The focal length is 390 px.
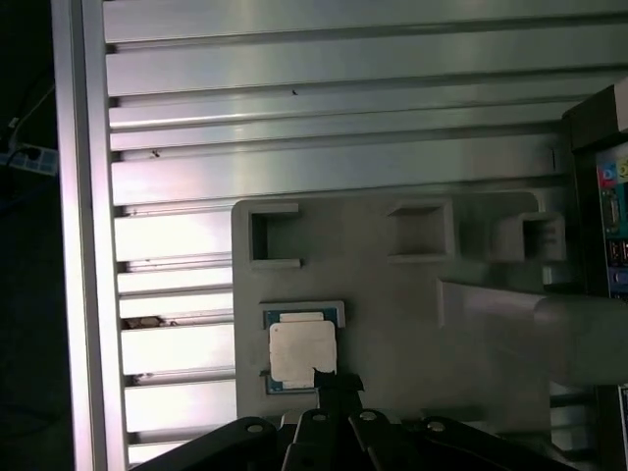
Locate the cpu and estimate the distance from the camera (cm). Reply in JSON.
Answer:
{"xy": [302, 354], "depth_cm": 25.2}

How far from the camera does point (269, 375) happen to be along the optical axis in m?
0.26

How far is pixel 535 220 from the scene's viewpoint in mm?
240

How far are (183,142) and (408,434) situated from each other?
0.24m

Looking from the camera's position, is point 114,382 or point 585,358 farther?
point 114,382

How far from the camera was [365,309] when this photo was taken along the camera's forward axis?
10.60 inches

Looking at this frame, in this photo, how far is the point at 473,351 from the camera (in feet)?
0.89

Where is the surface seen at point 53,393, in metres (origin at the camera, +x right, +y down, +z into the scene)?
(-0.727, 0.430, 1.080)

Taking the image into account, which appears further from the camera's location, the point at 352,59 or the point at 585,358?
the point at 352,59

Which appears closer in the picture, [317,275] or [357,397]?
[357,397]

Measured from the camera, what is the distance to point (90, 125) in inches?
10.94

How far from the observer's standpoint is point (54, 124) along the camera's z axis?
1.10m

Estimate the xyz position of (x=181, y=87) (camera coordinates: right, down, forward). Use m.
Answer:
(-0.095, -0.111, 0.280)

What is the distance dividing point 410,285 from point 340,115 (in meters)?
0.13

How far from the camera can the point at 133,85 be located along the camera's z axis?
27.9 cm

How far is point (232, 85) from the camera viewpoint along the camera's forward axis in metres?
0.28

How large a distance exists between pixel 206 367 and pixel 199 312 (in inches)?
1.53

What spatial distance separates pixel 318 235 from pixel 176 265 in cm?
10.4

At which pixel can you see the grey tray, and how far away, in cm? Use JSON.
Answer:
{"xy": [392, 325], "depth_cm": 26.9}
